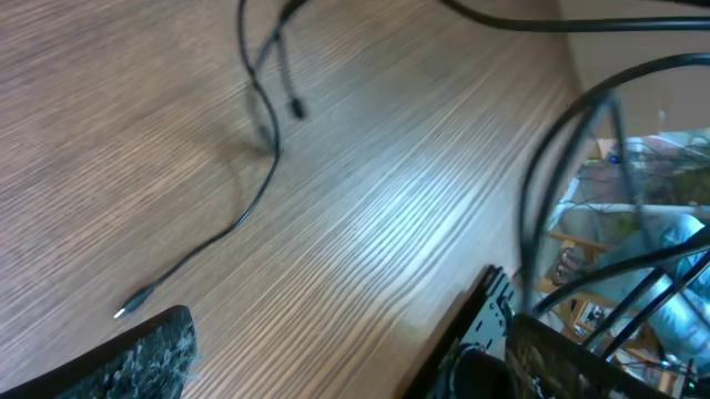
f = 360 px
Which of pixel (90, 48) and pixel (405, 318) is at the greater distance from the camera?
pixel (405, 318)
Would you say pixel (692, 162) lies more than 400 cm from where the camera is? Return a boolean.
false
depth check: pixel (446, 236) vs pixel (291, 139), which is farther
pixel (446, 236)
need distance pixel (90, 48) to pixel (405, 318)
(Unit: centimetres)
38.5
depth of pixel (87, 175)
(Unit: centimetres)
24.1
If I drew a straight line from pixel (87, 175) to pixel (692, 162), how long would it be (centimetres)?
253.5
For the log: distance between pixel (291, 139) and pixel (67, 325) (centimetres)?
21.3
